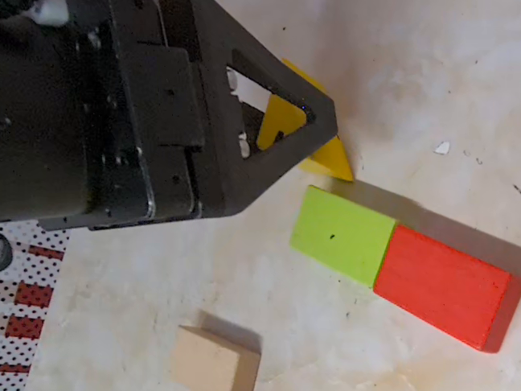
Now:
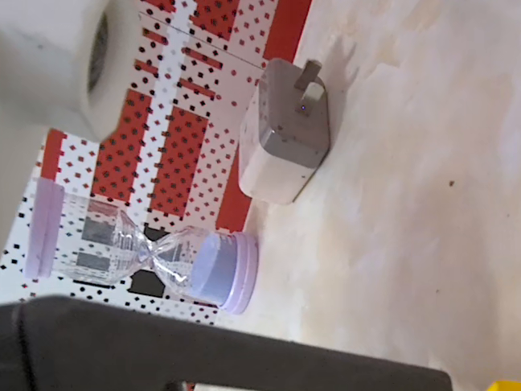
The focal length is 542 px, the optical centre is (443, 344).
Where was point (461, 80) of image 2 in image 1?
out of view
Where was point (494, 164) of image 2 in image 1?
[306, 14]
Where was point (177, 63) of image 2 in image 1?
out of view
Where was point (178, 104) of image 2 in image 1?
hidden
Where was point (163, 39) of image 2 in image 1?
out of view
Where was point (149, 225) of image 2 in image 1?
out of view
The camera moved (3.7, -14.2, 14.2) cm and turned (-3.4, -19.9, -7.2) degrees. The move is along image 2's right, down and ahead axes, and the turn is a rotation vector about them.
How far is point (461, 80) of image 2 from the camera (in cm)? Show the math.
Match in image 1: out of view, so can't triangulate
Estimated depth: about 16.6 cm
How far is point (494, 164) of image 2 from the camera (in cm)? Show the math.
Match in image 1: (306, 14)
Lens distortion: small, but non-square pixels can throw off triangulation
Estimated depth: about 14.7 cm
